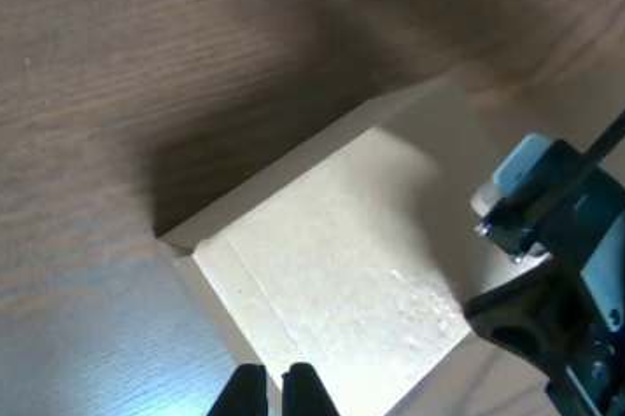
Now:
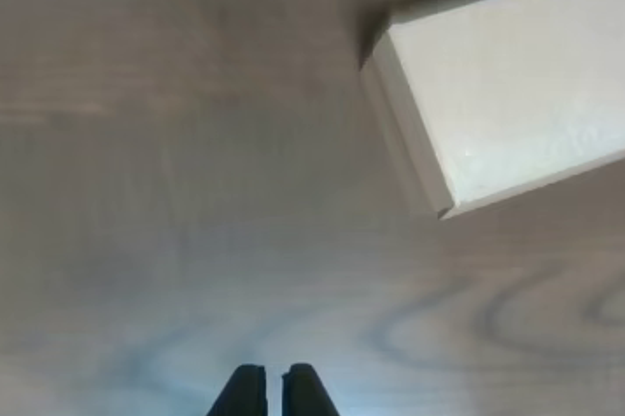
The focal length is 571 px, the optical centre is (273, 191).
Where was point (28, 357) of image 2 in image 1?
out of view
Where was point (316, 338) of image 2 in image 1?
out of view
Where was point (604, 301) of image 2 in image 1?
[466, 400]
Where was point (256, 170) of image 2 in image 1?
[52, 409]
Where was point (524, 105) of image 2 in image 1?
[380, 298]
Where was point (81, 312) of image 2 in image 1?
out of view
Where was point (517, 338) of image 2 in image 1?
out of view
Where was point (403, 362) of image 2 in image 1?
out of view
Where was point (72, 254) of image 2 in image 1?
out of view
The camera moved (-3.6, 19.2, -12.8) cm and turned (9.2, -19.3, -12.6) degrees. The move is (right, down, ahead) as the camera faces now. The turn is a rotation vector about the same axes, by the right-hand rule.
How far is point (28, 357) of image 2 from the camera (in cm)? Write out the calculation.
Same point in image 1: out of view, so can't triangulate
Estimated depth ≈ 45.5 cm
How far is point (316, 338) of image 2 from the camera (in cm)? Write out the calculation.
Same point in image 1: out of view, so can't triangulate
Estimated depth ≈ 47.1 cm
